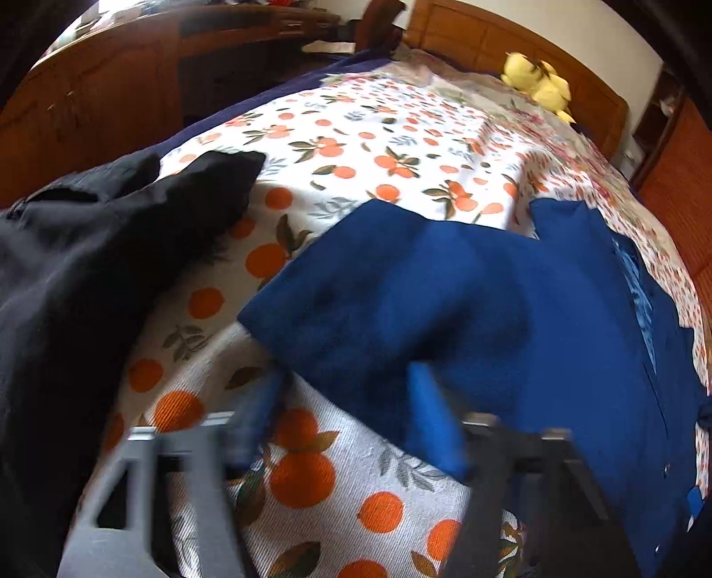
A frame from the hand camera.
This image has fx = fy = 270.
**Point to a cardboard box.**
There isn't a cardboard box in this view.

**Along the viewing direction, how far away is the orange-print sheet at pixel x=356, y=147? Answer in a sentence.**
The picture puts the orange-print sheet at pixel x=356, y=147 at a depth of 9.3 inches.

